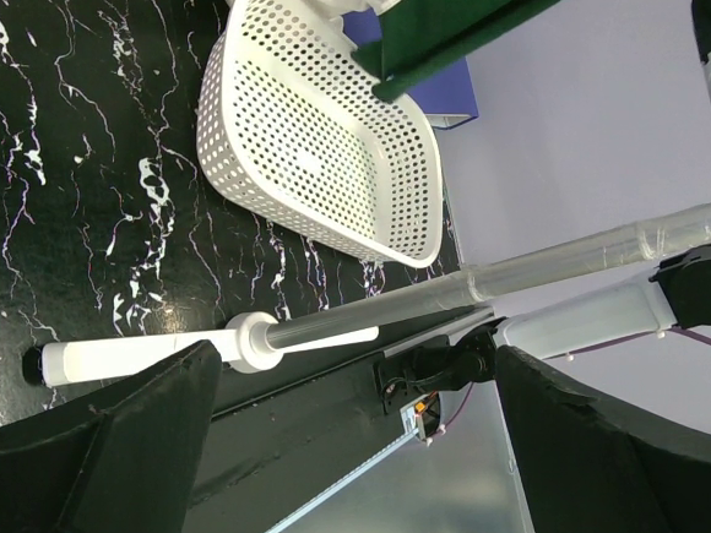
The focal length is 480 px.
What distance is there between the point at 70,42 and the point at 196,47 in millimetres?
131

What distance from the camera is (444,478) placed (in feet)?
2.300

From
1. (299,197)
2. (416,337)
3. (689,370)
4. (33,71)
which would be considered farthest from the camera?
(689,370)

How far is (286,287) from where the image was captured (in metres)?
0.535

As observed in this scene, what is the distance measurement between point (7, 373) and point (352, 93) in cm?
48.7

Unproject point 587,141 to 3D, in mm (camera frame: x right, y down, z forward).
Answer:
(402, -216, 818)

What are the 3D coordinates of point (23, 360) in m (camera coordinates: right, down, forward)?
(-0.231, 0.066, 0.332)

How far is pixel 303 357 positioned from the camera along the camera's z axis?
0.539m

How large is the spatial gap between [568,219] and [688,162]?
19.7 cm

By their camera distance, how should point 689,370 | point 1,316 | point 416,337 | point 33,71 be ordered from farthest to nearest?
point 689,370 > point 416,337 > point 33,71 > point 1,316

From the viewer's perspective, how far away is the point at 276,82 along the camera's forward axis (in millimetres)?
576

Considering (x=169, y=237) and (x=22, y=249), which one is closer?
(x=22, y=249)

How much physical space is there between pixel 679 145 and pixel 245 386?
74.1cm

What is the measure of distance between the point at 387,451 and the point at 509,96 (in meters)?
0.672

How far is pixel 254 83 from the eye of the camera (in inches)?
21.58

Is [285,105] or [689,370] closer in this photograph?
[285,105]

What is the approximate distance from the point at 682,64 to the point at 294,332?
73.7 centimetres

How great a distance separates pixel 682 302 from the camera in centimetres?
44.7

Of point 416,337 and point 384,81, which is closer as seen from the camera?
point 384,81

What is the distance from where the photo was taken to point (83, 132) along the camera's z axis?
15.54 inches

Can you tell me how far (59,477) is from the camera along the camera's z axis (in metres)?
0.068

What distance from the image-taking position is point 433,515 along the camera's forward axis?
0.662m

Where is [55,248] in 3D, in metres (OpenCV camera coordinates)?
(-0.225, -0.014, 0.362)
